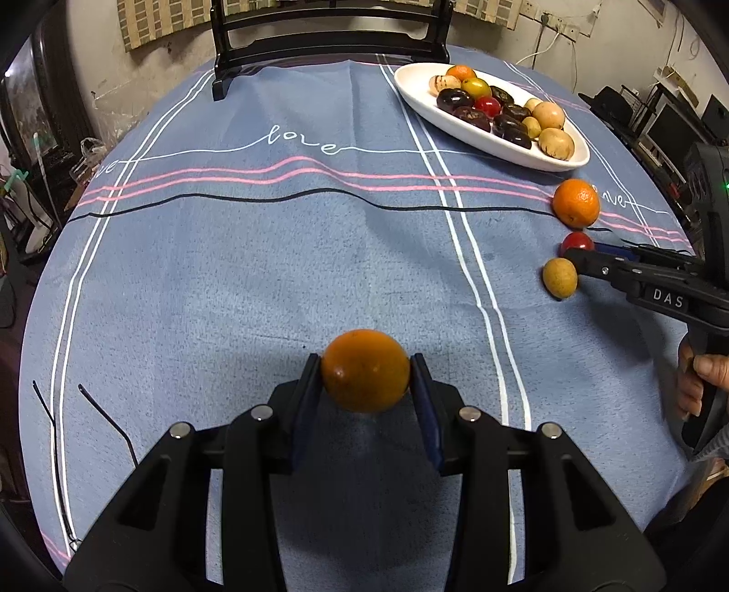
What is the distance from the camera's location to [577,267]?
0.154m

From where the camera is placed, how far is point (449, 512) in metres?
0.099

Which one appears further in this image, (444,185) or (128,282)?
(444,185)

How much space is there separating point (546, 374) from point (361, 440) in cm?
11.2

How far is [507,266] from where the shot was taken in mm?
175

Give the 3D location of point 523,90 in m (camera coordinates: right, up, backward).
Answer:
(0.245, 0.305, -0.298)

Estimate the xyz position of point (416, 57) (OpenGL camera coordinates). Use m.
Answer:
(0.087, 0.390, -0.346)

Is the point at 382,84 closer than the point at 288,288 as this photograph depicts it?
No

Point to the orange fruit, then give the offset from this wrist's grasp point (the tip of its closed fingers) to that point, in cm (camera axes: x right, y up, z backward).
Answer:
(366, 370), offset (0.1, 0.4, 2.8)

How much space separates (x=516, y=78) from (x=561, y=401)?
1.868 feet

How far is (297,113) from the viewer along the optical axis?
0.244 meters

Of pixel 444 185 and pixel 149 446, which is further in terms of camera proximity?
pixel 444 185

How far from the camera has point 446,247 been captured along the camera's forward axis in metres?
0.178

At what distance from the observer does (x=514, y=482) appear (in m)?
0.109

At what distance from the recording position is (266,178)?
0.189m

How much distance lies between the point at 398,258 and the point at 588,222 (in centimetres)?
17.7

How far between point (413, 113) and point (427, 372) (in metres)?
0.272

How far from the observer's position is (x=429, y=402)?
8.4 centimetres
